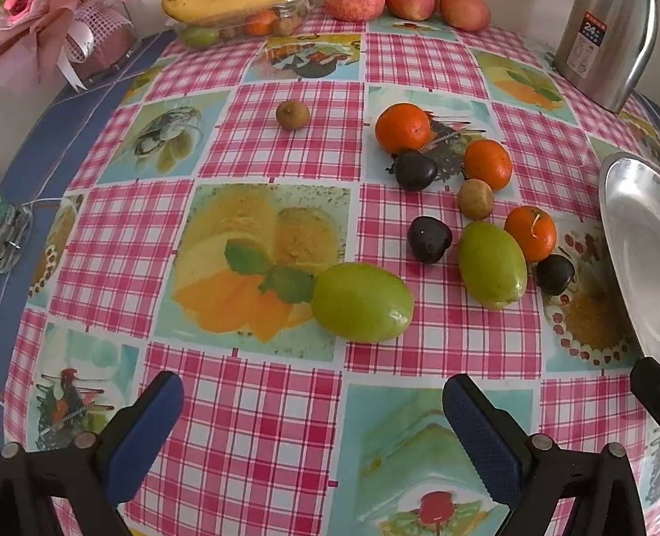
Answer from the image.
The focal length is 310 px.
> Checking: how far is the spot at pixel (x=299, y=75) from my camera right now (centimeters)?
Estimated at 26.2 cm.
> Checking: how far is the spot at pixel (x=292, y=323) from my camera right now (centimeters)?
Estimated at 17.0 cm.
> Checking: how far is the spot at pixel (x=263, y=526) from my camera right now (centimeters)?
Estimated at 12.1 cm.
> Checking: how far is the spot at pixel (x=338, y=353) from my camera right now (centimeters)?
Estimated at 16.3 cm.
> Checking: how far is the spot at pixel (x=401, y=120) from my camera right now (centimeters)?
Estimated at 18.8 cm.
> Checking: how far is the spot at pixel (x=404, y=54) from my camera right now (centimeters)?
Estimated at 27.2 cm.
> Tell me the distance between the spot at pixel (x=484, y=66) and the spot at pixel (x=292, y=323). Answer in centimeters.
About 33.8 cm apart.
